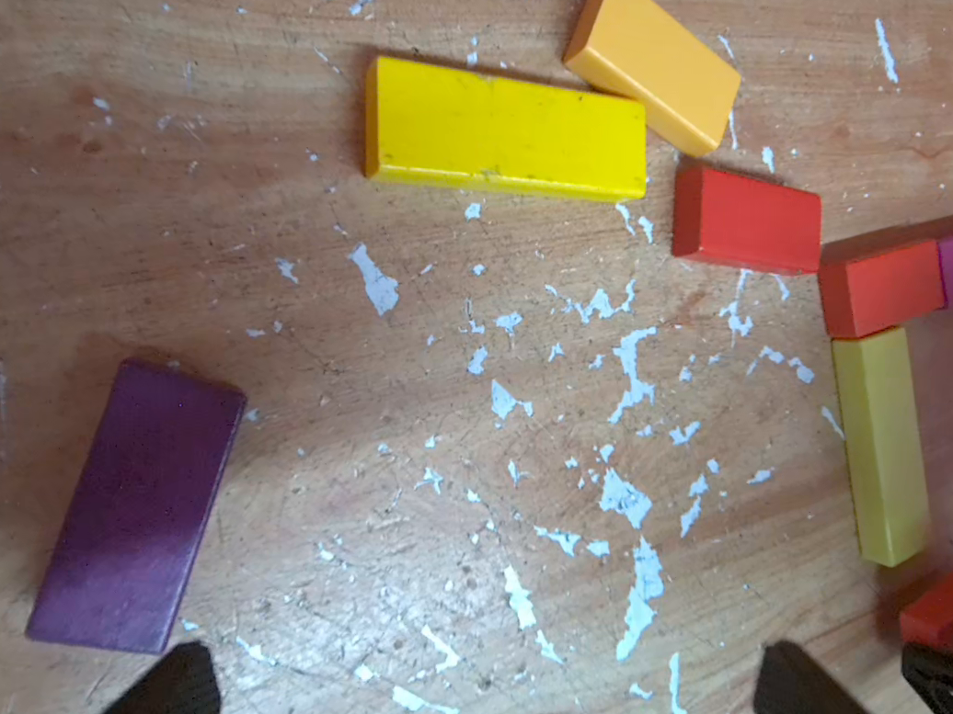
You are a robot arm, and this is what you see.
Does the width of the red block @ (x=745, y=223) exceed 50 mm? Yes or no?
no
teleop here, will the long yellow block @ (x=464, y=128) fit between the pads at 50 mm open? Yes or no?
yes
Which of these two is further from the camera: the long yellow block @ (x=464, y=128), the red block @ (x=745, y=223)?
the red block
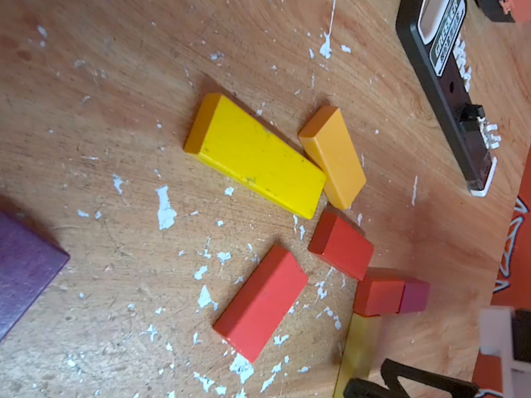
Which of these two is further from the camera: the red block @ (x=247, y=324), the long yellow block @ (x=229, y=140)?
the red block
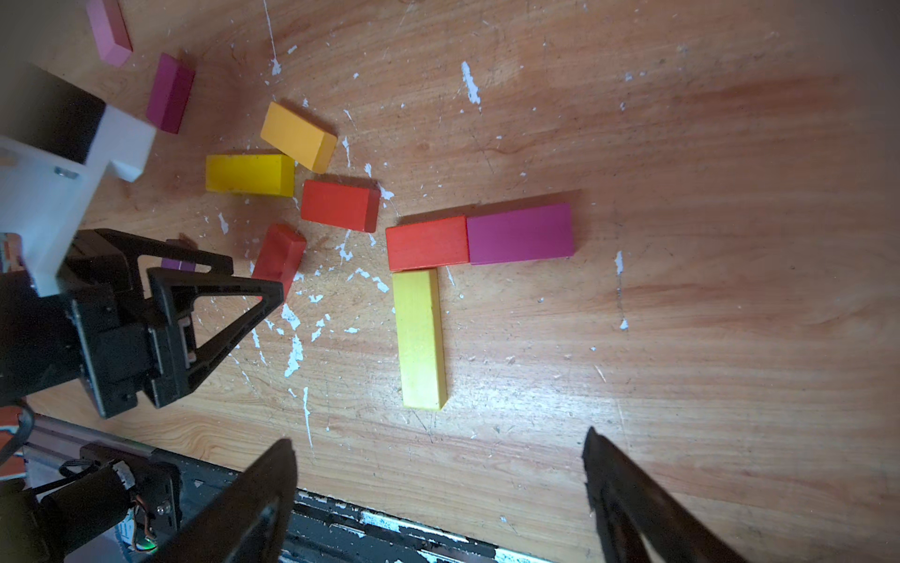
Which of these two is further from the camera: the magenta block @ (x=529, y=233), the red block @ (x=339, y=206)?
the red block
